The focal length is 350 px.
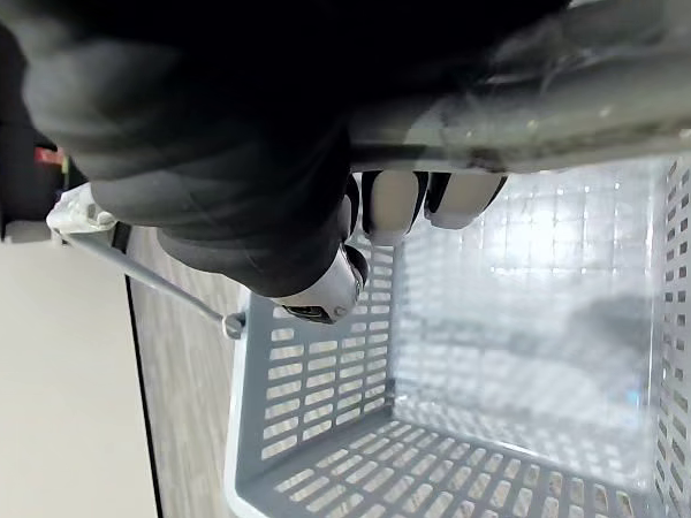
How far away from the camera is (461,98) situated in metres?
0.067

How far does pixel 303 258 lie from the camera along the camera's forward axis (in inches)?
3.19

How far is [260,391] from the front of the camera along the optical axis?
0.881 feet

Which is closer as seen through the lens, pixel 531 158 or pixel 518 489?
pixel 531 158

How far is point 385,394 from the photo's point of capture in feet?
1.194

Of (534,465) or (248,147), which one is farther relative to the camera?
(534,465)

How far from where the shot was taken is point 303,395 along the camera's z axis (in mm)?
302

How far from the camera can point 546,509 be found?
9.08 inches

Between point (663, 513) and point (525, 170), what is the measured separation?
0.267 m

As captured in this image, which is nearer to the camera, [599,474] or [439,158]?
[439,158]

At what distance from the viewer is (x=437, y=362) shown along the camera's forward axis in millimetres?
342

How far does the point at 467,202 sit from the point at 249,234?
6.0 cm

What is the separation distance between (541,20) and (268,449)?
303 millimetres

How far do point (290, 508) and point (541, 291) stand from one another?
25.3 cm

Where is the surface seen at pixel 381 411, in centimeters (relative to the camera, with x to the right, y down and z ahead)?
(3.7, 15.7, 35.5)

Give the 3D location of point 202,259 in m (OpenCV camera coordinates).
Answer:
(-0.032, 0.000, 0.076)

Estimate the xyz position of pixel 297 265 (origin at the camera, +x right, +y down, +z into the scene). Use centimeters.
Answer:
(-1.1, 0.2, 8.2)

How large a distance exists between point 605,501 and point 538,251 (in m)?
0.178

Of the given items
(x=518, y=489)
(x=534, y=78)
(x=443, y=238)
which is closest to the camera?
(x=534, y=78)

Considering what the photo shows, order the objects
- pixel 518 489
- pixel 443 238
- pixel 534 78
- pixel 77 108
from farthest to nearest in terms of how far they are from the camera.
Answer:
pixel 443 238 > pixel 518 489 > pixel 534 78 > pixel 77 108

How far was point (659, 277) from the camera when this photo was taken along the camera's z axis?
9.34 inches

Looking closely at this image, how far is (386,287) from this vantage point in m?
0.356

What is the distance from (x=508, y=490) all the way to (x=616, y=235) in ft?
0.650
